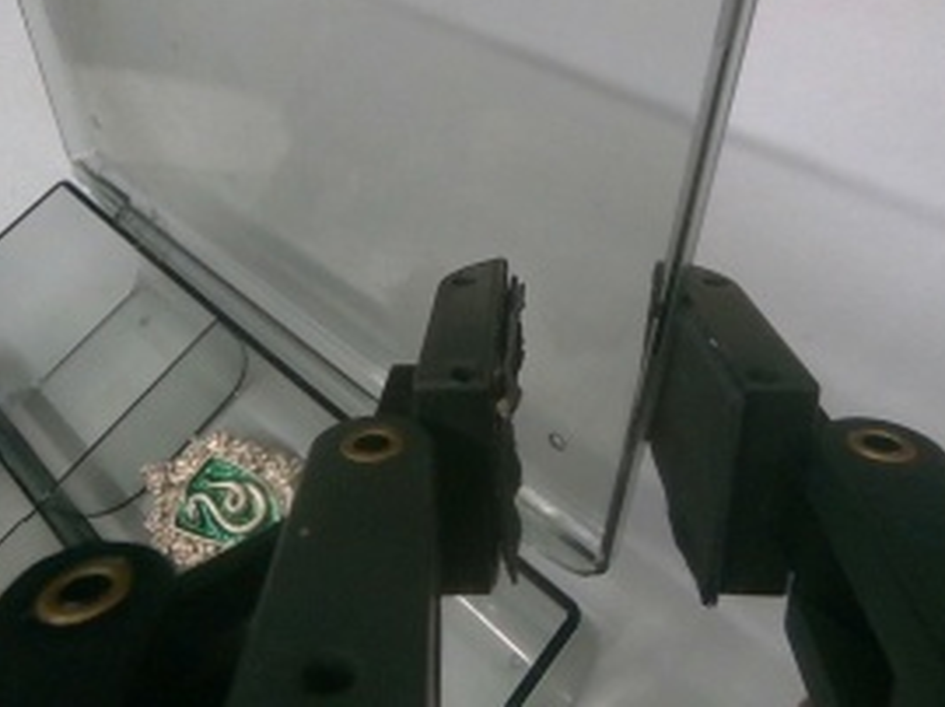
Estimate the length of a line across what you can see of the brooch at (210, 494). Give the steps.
Physical span ≈ 4.1 cm
Edge pixels: (148, 525), (289, 455)
Span in pixels = √((289 − 148)² + (525 − 455)²) = 157 px
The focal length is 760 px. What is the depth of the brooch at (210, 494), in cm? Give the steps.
Depth = focal length × physical span ÷ span in pixels = 760 × 4.1 ÷ 157 = 19.8 cm
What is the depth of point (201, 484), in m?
0.198
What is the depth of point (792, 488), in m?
0.075
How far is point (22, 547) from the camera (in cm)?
20.1
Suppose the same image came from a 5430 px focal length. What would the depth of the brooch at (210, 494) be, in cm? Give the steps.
Depth = focal length × physical span ÷ span in pixels = 5430 × 4.1 ÷ 157 = 141.8 cm
